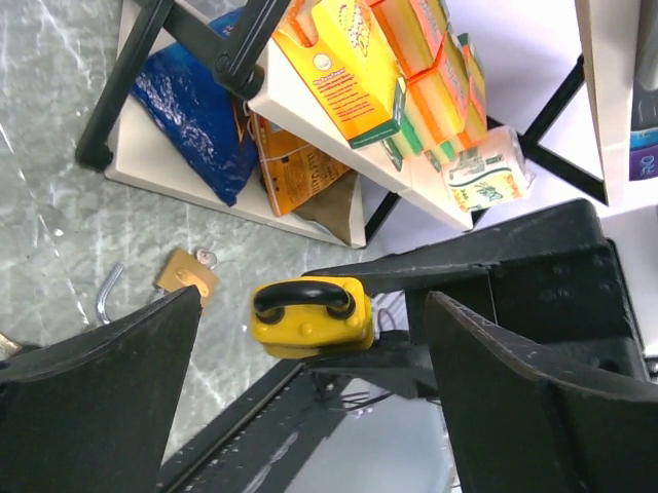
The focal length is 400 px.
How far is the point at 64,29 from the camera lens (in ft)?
1.280

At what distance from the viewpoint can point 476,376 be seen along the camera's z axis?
96 mm

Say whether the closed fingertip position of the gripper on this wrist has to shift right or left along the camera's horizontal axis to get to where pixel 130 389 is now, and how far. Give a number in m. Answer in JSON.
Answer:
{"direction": "left", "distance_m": 0.043}

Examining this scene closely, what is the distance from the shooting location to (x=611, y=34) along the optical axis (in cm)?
23.2

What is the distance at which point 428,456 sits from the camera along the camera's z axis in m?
0.922

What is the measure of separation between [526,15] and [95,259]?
727 mm

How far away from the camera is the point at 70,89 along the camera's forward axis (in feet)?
1.270

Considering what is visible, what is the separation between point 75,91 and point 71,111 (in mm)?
22

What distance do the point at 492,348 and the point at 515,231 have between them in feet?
0.321

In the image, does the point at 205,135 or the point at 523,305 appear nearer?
the point at 523,305

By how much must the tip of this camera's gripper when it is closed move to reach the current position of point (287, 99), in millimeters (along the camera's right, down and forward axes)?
(-23, -125, 137)

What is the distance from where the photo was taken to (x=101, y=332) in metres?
0.099

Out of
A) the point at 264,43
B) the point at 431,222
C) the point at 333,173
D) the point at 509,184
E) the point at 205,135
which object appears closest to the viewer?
the point at 264,43

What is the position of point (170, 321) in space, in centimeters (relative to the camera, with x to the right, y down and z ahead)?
(-4.8, 2.2, 12.2)

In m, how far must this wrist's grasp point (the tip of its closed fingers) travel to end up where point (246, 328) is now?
0.403

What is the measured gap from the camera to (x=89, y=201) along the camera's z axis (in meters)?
0.389

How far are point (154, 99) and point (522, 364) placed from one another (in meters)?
0.436

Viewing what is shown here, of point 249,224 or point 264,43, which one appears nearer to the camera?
point 264,43

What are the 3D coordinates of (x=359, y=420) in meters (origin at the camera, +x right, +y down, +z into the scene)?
(0.056, 0.303, 0.709)

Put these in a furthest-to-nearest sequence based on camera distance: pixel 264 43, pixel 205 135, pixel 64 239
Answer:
pixel 205 135
pixel 64 239
pixel 264 43

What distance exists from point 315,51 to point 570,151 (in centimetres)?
57.3

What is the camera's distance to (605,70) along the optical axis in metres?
0.257

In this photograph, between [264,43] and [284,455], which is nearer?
[264,43]

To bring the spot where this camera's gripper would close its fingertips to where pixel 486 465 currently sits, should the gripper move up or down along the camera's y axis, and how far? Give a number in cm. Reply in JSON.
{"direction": "down", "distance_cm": 3.1}

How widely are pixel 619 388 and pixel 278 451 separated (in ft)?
1.811

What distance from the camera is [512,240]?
17.0 cm

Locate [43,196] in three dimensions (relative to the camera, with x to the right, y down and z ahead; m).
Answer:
(-0.254, -0.047, 0.357)
